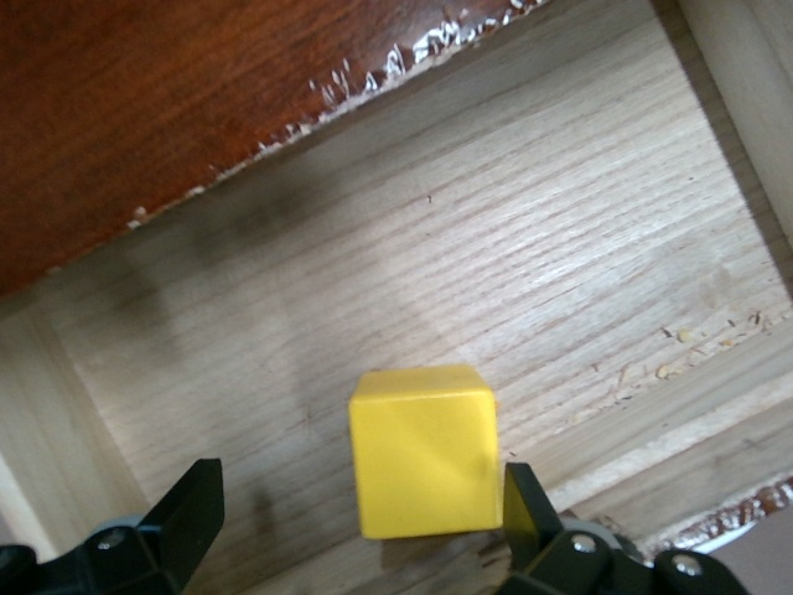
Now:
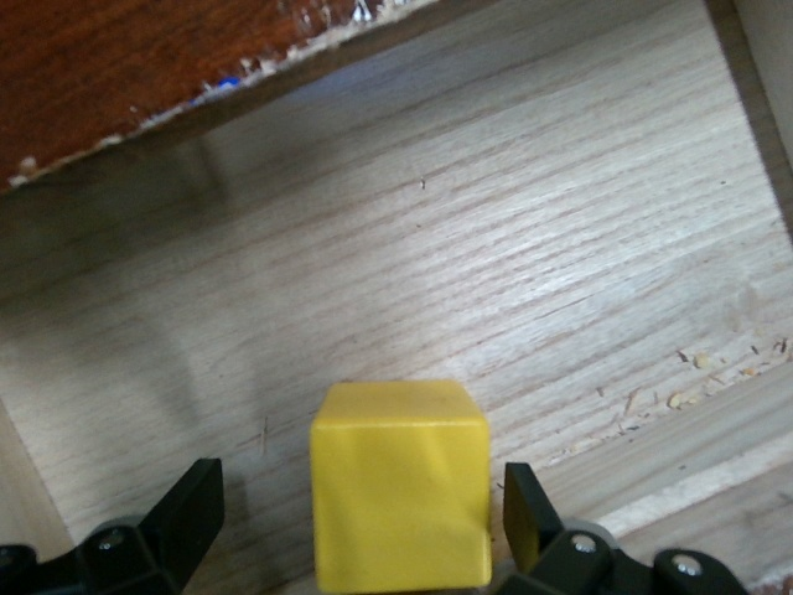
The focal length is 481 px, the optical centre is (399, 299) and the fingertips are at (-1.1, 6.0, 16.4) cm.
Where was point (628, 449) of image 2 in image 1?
[622, 415]
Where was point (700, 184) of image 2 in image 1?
[671, 181]
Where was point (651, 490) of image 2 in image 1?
[638, 444]
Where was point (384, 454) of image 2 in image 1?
[409, 422]
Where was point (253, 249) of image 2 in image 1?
[290, 263]
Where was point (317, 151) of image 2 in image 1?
[338, 178]
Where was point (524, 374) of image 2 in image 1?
[527, 356]
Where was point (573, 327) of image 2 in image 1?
[567, 313]
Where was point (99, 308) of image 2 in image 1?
[166, 320]
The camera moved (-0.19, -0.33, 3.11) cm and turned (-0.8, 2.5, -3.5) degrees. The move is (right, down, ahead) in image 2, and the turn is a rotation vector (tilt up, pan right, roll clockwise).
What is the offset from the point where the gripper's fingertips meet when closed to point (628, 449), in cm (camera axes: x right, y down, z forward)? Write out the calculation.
Same point in image 1: (622, 415)
Lens distortion: small
With the camera's turn undone = (622, 415) rotated by (0.8, -2.5, 3.5) degrees = (589, 418)
Shift in x = 589 - 628 = -39 px
Pixels from centre = 589 - 399 = 190 px
Depth = (focal length * move right - pixels from centre * move ahead) / shift = (481 * (-0.19) - 190 * 3.11) / (-39) = (-91.39 - 590.9) / (-39) = -682.29 / (-39) = 17.5 cm
Right of the camera = (x - centre x) * depth / focal length = (628 - 399) * 17.5 / 481 = 8.3 cm
Down from the camera = (y - centre y) * depth / focal length = (449 - 299) * 17.5 / 481 = 5.5 cm
Offset = (right, down, depth) - fingertips = (8.3, 5.5, 17.5) - (-1.1, 6.0, 16.4) = (9.4, -0.5, 1.1) cm
If I closed now, would that point be between the fingertips? no
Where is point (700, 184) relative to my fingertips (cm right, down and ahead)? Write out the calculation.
Same point in image 1: (671, 181)
Lens distortion: small
With the camera's turn undone = (671, 181) rotated by (0.8, -2.5, 3.5) degrees = (651, 193)
Shift in x = 651 - 700 = -49 px
Pixels from centre = 651 - 399 = 252 px
Depth = (focal length * move right - pixels from centre * move ahead) / shift = (481 * (-0.19) - 252 * 3.11) / (-49) = (-91.39 - 783.72) / (-49) = -875.11 / (-49) = 17.9 cm
Right of the camera = (x - centre x) * depth / focal length = (700 - 399) * 17.9 / 481 = 11.2 cm
Down from the camera = (y - centre y) * depth / focal length = (184 - 299) * 17.9 / 481 = -4.3 cm
Offset = (right, down, depth) - fingertips = (11.2, -4.3, 17.9) - (-1.1, 6.0, 16.4) = (12.3, -10.3, 1.5) cm
If I closed now, would that point be between the fingertips? no
